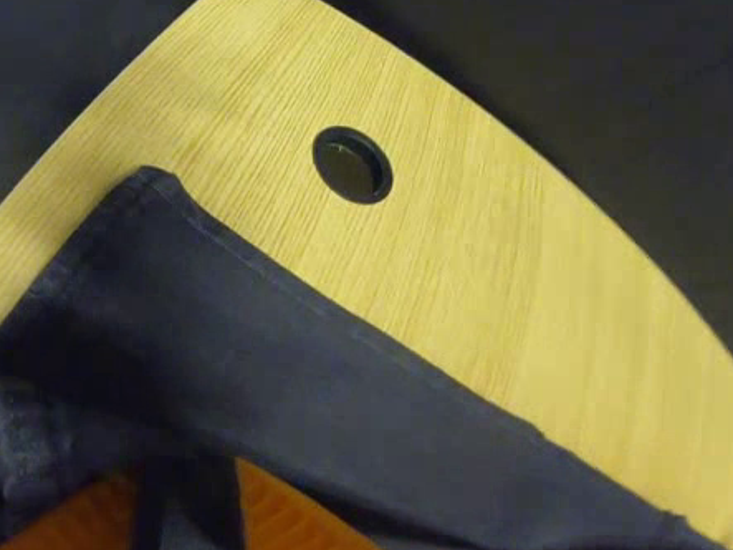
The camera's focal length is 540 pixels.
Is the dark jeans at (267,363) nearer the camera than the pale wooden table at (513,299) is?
yep
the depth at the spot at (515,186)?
45.5 cm
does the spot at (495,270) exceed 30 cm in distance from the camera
yep
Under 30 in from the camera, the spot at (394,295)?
yep
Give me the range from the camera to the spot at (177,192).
25.6 cm
